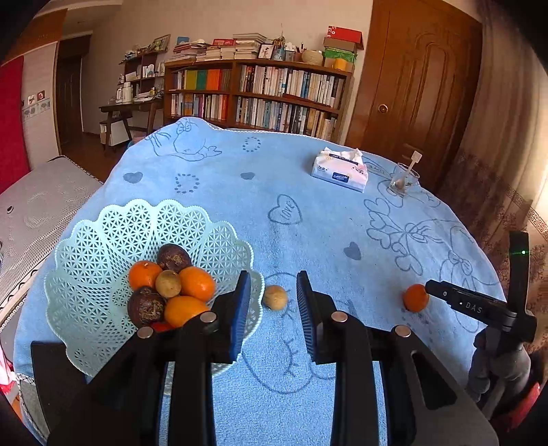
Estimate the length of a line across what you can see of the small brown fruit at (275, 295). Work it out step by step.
True span ≈ 2.7 cm
Edges: (272, 310), (278, 285)
Span in pixels = √((278 − 272)² + (310 − 285)²) = 26 px
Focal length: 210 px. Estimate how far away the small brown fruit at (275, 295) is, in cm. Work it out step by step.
Distance = focal length × true span / span in pixels = 210 × 2.7 / 26 = 21.8 cm
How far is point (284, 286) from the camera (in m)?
0.241
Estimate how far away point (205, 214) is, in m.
0.243
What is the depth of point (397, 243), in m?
0.336
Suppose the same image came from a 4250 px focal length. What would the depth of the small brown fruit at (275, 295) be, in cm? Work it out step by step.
Distance = focal length × true span / span in pixels = 4250 × 2.7 / 26 = 441.3 cm
